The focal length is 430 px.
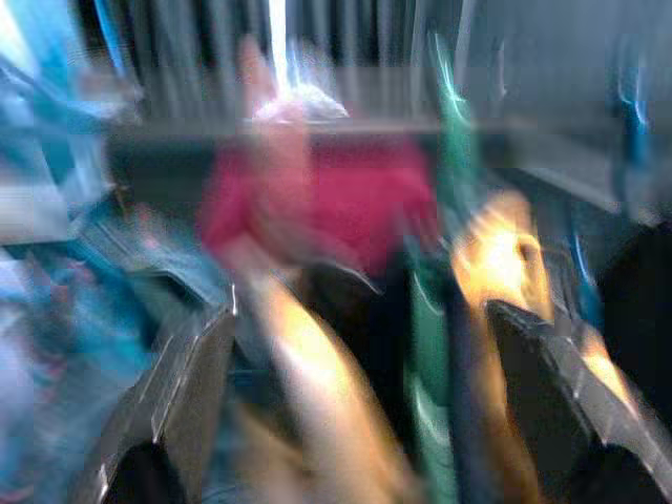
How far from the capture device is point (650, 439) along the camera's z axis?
0.07 metres

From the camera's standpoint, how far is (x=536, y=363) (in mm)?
84

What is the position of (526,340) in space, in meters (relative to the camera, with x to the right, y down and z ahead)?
(0.038, 0.018, 0.088)

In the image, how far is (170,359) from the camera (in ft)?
0.26

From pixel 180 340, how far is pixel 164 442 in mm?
19

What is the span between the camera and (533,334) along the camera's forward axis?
8.6 centimetres

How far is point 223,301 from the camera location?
0.313ft

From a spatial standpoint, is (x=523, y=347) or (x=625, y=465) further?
(x=523, y=347)

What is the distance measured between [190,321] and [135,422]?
0.073 feet

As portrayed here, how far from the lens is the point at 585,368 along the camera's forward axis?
7.9 cm

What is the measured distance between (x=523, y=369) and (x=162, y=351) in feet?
0.24

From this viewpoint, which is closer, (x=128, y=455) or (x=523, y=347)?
(x=128, y=455)

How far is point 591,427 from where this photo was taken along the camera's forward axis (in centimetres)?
7.0

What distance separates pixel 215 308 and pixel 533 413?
0.07m

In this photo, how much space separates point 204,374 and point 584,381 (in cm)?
7.0

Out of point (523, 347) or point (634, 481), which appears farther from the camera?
point (523, 347)

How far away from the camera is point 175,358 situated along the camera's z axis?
7.9 centimetres

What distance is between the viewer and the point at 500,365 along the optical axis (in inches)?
3.98

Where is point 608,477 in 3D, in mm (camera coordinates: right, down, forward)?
(43, 36, 68)

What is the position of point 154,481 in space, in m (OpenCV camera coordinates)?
(-0.030, 0.038, 0.070)
